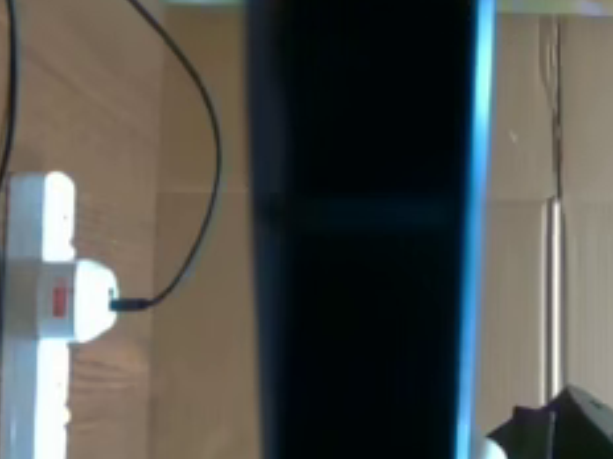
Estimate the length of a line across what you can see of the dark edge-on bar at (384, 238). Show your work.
True size ≈ 1.3 cm
Endpoints: (254, 238), (479, 238)
Apparent size = 479 - 254 = 225 px
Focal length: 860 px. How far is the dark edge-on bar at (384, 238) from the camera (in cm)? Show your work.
Distance from the camera = focal length · true size / apparent size = 860 · 1.3 / 225 = 5.0 cm
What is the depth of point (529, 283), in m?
0.943
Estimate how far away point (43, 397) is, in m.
0.532
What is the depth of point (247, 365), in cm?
94.7
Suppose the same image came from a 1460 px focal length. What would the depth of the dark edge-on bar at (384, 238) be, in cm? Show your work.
Distance from the camera = focal length · true size / apparent size = 1460 · 1.3 / 225 = 8.4 cm
